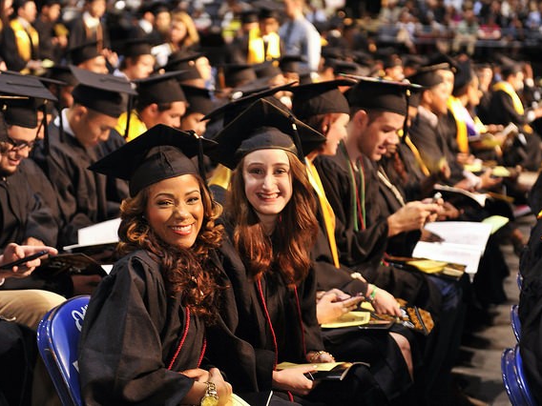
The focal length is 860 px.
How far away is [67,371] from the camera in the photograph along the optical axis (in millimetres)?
2540

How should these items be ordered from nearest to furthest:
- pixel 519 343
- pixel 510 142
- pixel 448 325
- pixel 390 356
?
1. pixel 519 343
2. pixel 390 356
3. pixel 448 325
4. pixel 510 142

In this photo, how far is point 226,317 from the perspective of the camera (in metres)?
2.97

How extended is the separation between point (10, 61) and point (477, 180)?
7.22m

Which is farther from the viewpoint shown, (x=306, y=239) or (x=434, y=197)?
(x=434, y=197)

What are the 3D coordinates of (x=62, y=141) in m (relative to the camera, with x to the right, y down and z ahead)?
(-1.21, -0.36, 4.99)

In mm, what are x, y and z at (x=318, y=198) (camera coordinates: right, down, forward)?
(234, -21, 4258)

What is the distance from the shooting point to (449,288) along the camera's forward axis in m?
5.01

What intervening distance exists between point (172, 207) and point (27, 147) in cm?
172

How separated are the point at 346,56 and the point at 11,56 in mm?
4534

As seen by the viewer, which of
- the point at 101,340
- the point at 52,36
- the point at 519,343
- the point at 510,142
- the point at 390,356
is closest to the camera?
the point at 101,340

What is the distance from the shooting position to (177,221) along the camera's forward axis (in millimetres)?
2785

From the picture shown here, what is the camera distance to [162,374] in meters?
2.52

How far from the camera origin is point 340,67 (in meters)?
8.55

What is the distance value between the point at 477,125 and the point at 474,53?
12633mm

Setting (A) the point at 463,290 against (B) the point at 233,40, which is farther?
(B) the point at 233,40

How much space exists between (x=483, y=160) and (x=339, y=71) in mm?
1934

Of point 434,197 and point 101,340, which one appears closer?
point 101,340

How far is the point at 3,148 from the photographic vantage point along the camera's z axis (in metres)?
3.84

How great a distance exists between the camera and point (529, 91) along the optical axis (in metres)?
15.5

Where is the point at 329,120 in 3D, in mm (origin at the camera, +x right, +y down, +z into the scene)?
(303, -427, 4445)

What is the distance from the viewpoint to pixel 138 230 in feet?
9.15

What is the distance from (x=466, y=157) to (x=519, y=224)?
5.12 feet
